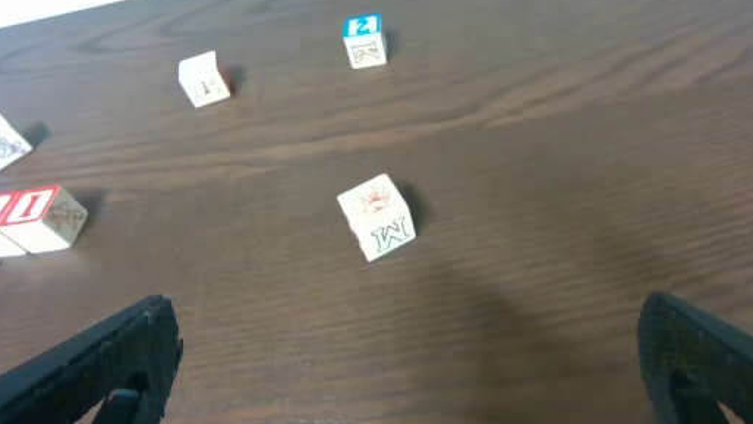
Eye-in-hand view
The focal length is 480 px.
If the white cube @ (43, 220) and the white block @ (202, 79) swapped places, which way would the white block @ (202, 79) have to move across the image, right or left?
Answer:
Left
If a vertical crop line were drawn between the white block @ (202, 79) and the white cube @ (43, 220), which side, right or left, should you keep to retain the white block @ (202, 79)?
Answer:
Right
